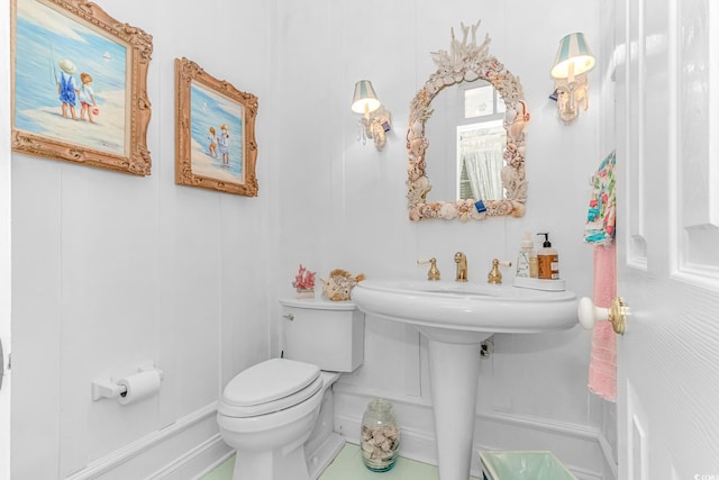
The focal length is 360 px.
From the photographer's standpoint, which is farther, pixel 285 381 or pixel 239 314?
pixel 239 314

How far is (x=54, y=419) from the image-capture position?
1130 mm

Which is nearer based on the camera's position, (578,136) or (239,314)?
(578,136)

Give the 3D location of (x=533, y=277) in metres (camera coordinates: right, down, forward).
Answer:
(0.69, 0.15, 1.44)

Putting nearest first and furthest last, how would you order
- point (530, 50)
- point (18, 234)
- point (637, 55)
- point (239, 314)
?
point (637, 55) < point (18, 234) < point (530, 50) < point (239, 314)

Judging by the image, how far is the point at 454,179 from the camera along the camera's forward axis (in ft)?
5.64

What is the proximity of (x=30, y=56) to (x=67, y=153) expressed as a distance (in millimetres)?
285

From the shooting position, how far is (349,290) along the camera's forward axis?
1.86m

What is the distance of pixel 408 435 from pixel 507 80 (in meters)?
1.74

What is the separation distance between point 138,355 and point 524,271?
156cm

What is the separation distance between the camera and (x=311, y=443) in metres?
1.74

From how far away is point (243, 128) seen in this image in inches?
75.5

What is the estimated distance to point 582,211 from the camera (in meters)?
1.50

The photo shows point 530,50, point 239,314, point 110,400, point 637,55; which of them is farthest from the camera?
point 239,314

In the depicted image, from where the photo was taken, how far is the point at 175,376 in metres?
1.53

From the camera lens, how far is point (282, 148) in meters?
2.13

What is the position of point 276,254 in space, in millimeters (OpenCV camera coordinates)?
(-481, 85, 2105)

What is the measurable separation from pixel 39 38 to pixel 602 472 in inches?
99.5

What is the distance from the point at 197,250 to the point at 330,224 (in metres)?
0.69

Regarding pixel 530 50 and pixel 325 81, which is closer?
pixel 530 50

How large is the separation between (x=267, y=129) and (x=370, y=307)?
1.30 m

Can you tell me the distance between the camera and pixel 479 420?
5.51 ft

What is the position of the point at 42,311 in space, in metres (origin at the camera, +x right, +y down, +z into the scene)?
(-0.98, 0.22, 1.11)
